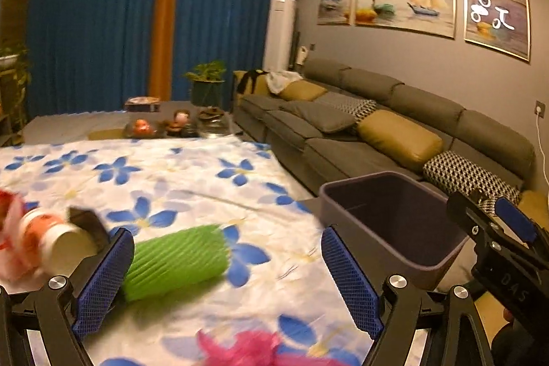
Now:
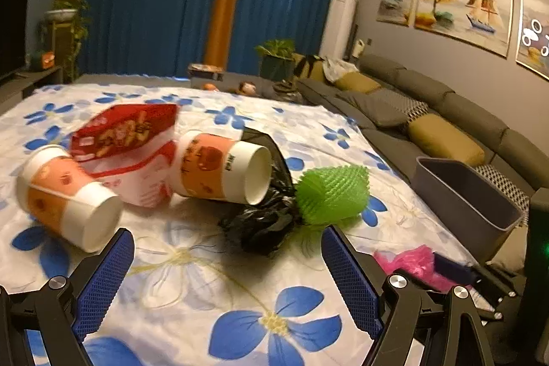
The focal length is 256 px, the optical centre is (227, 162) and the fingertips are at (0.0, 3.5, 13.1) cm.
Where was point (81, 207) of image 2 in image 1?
out of view
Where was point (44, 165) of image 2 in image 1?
out of view
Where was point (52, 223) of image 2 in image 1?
out of view
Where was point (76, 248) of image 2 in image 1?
out of view
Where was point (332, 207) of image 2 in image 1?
[146, 283]
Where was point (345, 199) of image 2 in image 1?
[172, 271]
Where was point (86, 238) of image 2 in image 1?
out of view
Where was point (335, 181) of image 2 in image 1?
[146, 258]
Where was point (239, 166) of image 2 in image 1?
[46, 252]
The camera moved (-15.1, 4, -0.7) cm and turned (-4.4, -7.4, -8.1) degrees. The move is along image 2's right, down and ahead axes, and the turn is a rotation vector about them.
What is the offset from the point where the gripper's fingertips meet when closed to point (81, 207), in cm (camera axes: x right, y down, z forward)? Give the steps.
Match in image 1: out of view, so can't triangulate
Estimated depth ≈ 15.6 cm
Right of the camera ≈ -10.3 cm
Down from the camera ≈ 3.2 cm
From the fingertips = (right, down, depth) − fingertips = (-10.3, 3.2, 15.6) − (0.0, 3.5, 13.1) = (-10.3, -0.3, 2.5) cm
Between the fingers? no
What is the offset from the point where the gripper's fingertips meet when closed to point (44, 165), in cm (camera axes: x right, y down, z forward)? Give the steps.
Match in image 1: out of view, so can't triangulate
Estimated depth ≈ 16.3 cm
Right of the camera ≈ -14.4 cm
Down from the camera ≈ 0.3 cm
From the fingertips = (right, down, depth) − fingertips = (-14.4, 0.3, 16.3) − (0.0, 3.5, 13.1) = (-14.4, -3.2, 3.2) cm
Between the fingers? no
